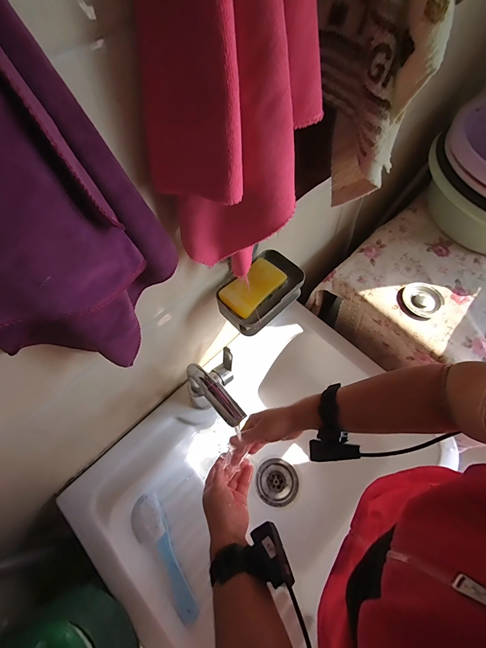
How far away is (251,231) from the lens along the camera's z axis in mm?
309

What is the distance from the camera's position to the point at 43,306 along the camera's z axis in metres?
0.20

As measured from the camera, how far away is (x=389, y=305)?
633 mm

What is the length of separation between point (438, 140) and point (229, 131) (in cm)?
64.5

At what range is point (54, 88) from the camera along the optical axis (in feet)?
0.56

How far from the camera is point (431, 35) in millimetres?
229

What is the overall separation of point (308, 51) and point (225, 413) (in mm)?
380

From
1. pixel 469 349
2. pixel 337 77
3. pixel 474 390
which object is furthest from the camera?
pixel 469 349

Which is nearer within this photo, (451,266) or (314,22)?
(314,22)

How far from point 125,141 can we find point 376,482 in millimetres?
626

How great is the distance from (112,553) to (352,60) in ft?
2.51

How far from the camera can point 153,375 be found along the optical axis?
0.56 meters

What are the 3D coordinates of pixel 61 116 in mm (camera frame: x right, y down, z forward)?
(-104, -120, 177)

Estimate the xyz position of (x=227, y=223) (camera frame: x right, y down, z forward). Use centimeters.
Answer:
(-1.5, -9.7, 29.6)

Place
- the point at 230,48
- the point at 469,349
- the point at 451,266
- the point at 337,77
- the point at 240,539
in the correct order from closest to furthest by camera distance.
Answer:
the point at 230,48 < the point at 337,77 < the point at 240,539 < the point at 469,349 < the point at 451,266

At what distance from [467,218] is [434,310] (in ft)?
0.63

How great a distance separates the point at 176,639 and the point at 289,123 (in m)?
0.72

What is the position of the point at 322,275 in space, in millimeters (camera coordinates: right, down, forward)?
(221, -134, 851)

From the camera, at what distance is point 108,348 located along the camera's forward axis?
296 millimetres

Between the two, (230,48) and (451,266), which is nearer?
(230,48)

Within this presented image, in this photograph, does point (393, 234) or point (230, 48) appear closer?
point (230, 48)

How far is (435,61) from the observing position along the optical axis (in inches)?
9.35

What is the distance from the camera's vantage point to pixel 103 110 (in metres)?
0.23
